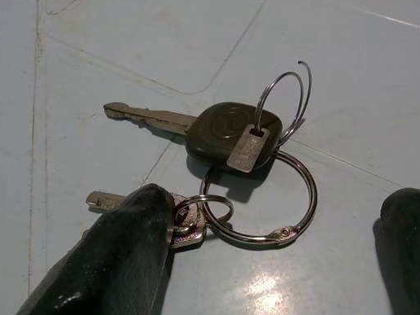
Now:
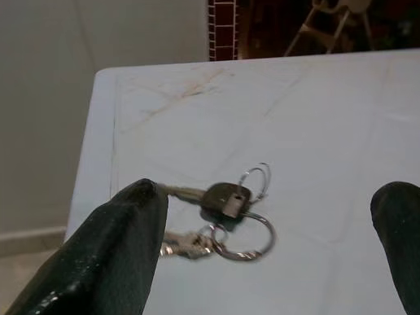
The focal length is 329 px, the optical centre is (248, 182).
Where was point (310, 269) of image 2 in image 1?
hidden
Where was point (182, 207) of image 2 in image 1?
[159, 151]
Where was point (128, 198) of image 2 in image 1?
on the gripper
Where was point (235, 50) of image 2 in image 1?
out of view
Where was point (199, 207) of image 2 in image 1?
[184, 149]
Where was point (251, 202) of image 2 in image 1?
[278, 139]
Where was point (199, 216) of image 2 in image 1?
[185, 168]
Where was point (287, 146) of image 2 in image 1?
[326, 29]
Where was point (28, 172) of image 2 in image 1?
out of view
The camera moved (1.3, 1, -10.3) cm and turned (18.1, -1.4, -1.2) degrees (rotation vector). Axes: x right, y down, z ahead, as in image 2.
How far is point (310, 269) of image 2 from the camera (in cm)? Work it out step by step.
Same point in image 1: hidden, so can't triangulate
Estimated depth ≈ 18.9 cm
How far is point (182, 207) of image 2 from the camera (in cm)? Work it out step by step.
Same point in image 1: (159, 151)
Lens distortion: small
Corrected for the turn = (159, 151) rotated by (-18.1, 1.4, 1.2) degrees = (166, 254)
Parallax in y = 254 - 207 = 47 px
Pixels from centre = 254 - 182 = 72 px
Depth = (focal length × move down - pixels from centre × move ahead) / parallax = (329 × 1 - 72 × (-10.3)) / 47 = (329 - (-741.6)) / 47 = 1070.6 / 47 = 22.8 cm
